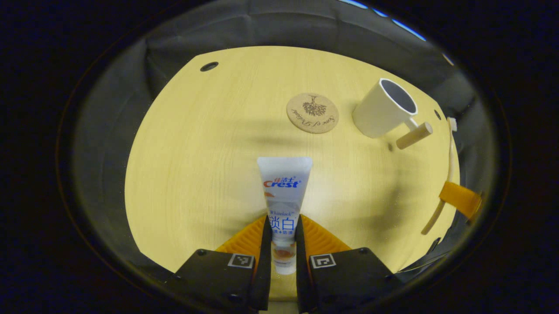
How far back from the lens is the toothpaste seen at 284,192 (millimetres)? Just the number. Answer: 90
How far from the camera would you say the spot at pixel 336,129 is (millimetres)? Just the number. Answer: 188
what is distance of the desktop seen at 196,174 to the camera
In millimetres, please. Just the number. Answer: 177
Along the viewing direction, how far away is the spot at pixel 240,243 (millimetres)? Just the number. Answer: 81
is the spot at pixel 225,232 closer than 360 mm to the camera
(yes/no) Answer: yes
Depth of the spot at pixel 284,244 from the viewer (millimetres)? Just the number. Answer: 102
